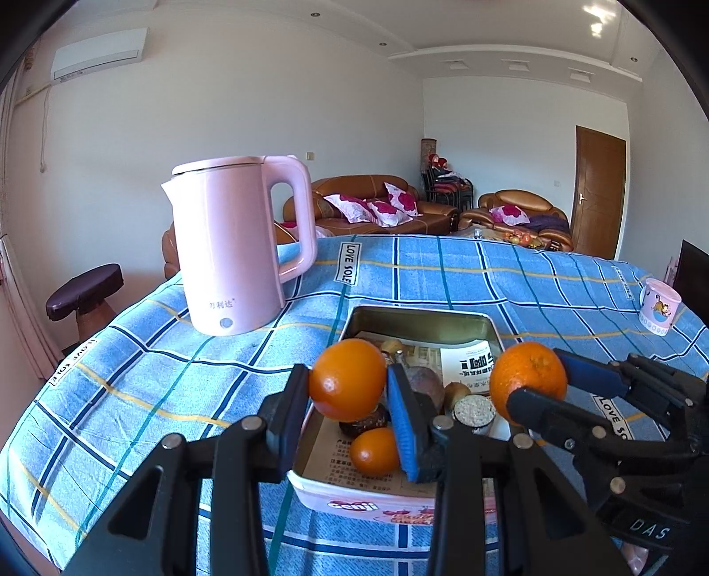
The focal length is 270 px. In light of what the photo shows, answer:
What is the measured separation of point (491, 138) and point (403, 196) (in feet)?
6.598

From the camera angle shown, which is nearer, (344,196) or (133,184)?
(133,184)

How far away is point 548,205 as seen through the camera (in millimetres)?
2791

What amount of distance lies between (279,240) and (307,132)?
6.556ft

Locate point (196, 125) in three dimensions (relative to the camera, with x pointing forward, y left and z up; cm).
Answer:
(157.2, 119.9, 141.9)

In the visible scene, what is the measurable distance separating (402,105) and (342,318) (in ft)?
13.952

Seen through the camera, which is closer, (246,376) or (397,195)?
(246,376)

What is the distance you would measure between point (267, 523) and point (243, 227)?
288 millimetres

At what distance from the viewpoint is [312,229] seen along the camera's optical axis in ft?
1.120

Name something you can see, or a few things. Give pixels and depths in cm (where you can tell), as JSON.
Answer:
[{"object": "pink kettle", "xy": [239, 248], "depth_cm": 29.4}, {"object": "dark stool", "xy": [84, 293]}, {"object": "pink mug", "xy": [659, 308]}, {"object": "blue checked tablecloth", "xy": [488, 284], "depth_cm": 39.5}, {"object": "open pink tin", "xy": [417, 321], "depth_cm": 28.2}]

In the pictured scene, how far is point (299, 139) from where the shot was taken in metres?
2.337

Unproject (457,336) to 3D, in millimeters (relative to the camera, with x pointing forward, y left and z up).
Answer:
(281, -123, -36)

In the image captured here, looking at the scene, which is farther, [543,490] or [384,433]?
[384,433]

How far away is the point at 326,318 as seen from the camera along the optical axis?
341 mm

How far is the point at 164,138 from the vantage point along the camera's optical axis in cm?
143.0

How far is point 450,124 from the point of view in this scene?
3.481 meters

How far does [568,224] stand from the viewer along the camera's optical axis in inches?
104.37

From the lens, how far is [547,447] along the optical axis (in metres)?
0.153
